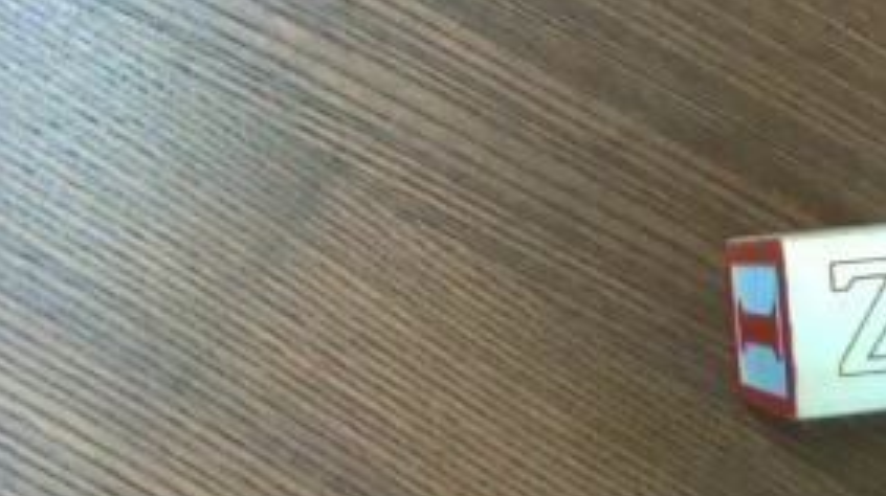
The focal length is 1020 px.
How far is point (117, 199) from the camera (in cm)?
18.2
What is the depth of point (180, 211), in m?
0.184
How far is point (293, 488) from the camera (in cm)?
18.7
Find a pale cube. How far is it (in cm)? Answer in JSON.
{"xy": [849, 293], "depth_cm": 16.3}
